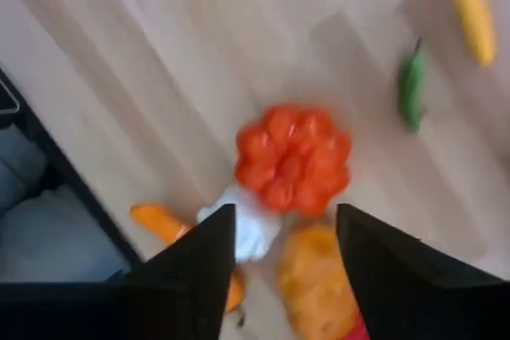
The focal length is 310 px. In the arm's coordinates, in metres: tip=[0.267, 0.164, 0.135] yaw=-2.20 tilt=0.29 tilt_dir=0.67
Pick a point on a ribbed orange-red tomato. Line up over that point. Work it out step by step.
Ribbed orange-red tomato: at (294, 161)
Spot straight below the gripper: (320, 159)
Offset right in the picture ≈ -0.016 m
Offset up in the picture ≈ -0.002 m
Picture right, in the arm's axes = (cos(yaw), sin(yaw)) = (cos(-2.20), sin(-2.20)) = (-0.589, -0.808)
Picture up, in the arm's axes = (-sin(yaw), cos(yaw)) = (0.808, -0.589)
Move = offset right × picture right + offset up × picture up = -0.016 × (-0.589, -0.808) + (-0.002) × (0.808, -0.589) = (0.008, 0.014) m
Goal = tip + move = (0.267, 0.164) + (0.008, 0.014) = (0.275, 0.178) m
Length of the move = √(0.008² + 0.014²) = 0.016 m
Lined up already (within 0.02 m)? 0.016 < 0.02, so yes
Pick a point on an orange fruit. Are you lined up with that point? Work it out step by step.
Orange fruit: at (315, 278)
Spot straight below the gripper: (320, 159)
Offset right in the picture ≈ 0.001 m
Offset up in the picture ≈ -0.085 m
Picture right, in the arm's axes = (cos(yaw), sin(yaw)) = (cos(-2.20), sin(-2.20)) = (-0.589, -0.808)
Picture up, in the arm's axes = (-sin(yaw), cos(yaw)) = (0.808, -0.589)
Move = offset right × picture right + offset up × picture up = 0.001 × (-0.589, -0.808) + (-0.085) × (0.808, -0.589) = (-0.069, 0.049) m
Goal = tip + move = (0.267, 0.164) + (-0.069, 0.049) = (0.198, 0.213) m
Length of the move = √((-0.069)² + 0.049²) = 0.085 m
Lined up (within 0.02 m)? 0.085 ≥ 0.02, so no
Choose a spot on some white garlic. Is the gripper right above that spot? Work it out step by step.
White garlic: at (248, 227)
Spot straight below the gripper: (320, 159)
Offset right in the picture ≈ -0.049 m
Offset up in the picture ≈ -0.054 m
Picture right, in the arm's axes = (cos(yaw), sin(yaw)) = (cos(-2.20), sin(-2.20)) = (-0.589, -0.808)
Picture up, in the arm's axes = (-sin(yaw), cos(yaw)) = (0.808, -0.589)
Move = offset right × picture right + offset up × picture up = -0.049 × (-0.589, -0.808) + (-0.054) × (0.808, -0.589) = (-0.015, 0.071) m
Goal = tip + move = (0.267, 0.164) + (-0.015, 0.071) = (0.252, 0.235) m
Length of the move = √((-0.015)² + 0.071²) = 0.073 m
Lined up (within 0.02 m)? 0.073 ≥ 0.02, so no
